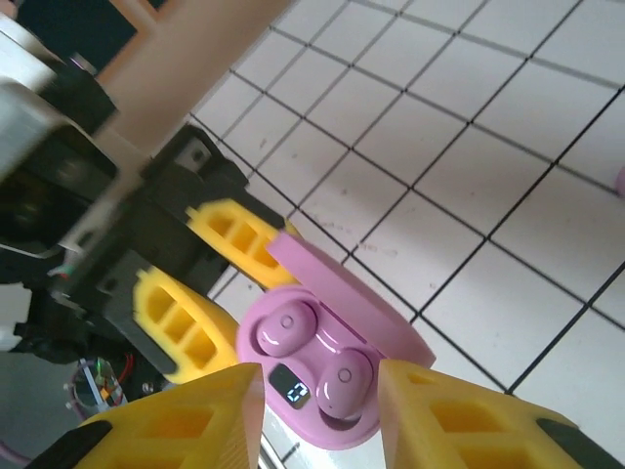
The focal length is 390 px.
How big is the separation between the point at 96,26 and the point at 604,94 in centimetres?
66.5

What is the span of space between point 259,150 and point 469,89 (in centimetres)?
28.4

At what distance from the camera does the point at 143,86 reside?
0.65 meters

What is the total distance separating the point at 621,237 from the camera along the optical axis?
0.33m

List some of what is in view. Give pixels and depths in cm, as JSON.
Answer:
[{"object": "case", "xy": [294, 425], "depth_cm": 12.3}, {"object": "earbuds", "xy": [284, 333], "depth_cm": 12.5}]

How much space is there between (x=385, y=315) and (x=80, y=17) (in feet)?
2.18

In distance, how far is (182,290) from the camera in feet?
0.47

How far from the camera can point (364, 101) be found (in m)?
0.51

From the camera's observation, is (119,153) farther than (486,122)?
No

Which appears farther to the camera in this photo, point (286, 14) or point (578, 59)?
point (286, 14)

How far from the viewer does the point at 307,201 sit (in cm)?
48.4

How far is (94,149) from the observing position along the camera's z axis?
0.12m

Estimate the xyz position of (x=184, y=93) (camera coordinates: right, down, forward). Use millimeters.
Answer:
(-230, -260, 688)

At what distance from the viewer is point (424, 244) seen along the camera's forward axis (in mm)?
402

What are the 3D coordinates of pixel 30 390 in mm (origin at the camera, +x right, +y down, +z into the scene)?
(-413, 223, 561)

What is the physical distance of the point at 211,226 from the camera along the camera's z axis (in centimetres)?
15.2

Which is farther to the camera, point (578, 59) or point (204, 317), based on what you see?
point (578, 59)

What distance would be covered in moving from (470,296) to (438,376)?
1.024 feet
